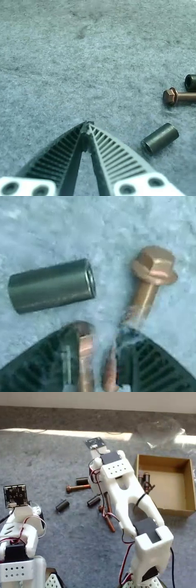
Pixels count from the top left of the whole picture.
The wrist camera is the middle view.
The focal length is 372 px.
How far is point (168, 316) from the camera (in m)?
0.172
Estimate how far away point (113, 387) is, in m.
0.182
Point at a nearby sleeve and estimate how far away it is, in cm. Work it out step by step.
Position in the image: (52, 284)
Endpoints: (9, 296), (93, 277)
Apparent size = √((93 - 9)² + (296 - 277)²) = 86 px
Physical size ≈ 3.6 cm
Distance from the camera = focal length × physical size / apparent size = 372 × 3.6 / 86 = 15.6 cm
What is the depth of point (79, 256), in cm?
16.3
